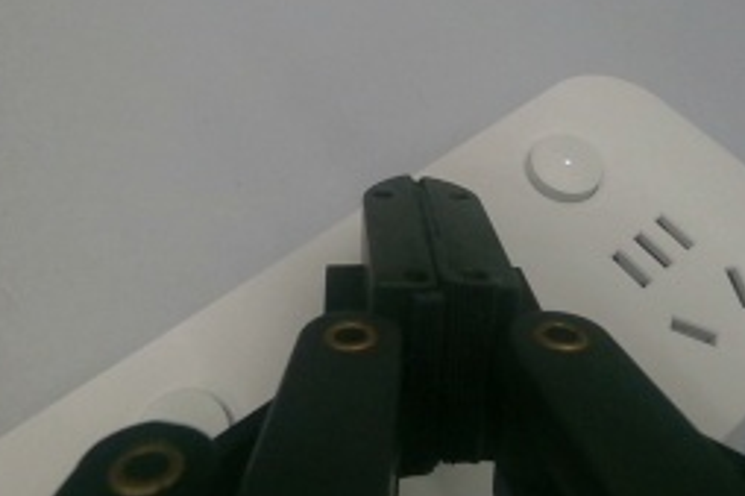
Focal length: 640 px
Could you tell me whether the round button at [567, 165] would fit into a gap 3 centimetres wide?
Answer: Yep
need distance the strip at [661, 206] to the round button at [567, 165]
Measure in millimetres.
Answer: Estimated: 19 millimetres.
